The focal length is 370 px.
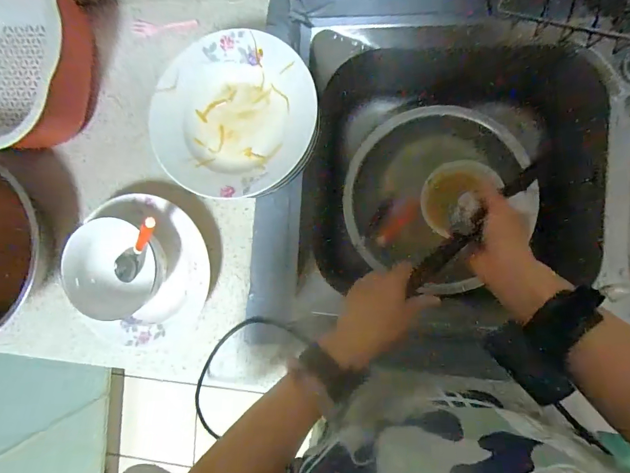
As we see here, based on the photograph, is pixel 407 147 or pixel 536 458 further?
pixel 407 147

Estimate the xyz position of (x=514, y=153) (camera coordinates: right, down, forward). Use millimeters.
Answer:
(296, -123, 547)

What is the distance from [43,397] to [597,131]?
1.389 metres

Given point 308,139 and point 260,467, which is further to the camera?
point 308,139

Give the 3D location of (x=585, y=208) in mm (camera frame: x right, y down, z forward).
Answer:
(350, -36, 476)

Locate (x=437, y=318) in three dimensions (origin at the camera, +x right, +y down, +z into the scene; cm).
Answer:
(12.9, 8.6, 38.6)

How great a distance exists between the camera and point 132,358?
51.0 centimetres

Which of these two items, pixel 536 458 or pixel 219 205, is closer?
pixel 536 458

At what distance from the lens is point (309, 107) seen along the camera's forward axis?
1.383ft

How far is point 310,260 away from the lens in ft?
1.613

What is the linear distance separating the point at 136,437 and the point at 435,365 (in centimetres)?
144.0

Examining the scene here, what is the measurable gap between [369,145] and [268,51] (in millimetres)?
218

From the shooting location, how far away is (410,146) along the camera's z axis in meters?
0.583

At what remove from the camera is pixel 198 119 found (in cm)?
46.2

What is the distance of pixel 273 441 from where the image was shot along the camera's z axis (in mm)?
310

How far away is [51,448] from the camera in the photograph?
3.520ft

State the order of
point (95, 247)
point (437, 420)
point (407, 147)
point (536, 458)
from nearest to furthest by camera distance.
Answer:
point (536, 458) < point (437, 420) < point (95, 247) < point (407, 147)

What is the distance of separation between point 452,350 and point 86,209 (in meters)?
0.515

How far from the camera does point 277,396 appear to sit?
330 millimetres

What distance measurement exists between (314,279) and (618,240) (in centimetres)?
37.3

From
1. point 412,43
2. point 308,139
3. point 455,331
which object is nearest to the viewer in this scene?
point 455,331

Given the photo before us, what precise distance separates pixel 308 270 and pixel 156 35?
0.397 m

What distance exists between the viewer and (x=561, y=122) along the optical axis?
49.2 cm
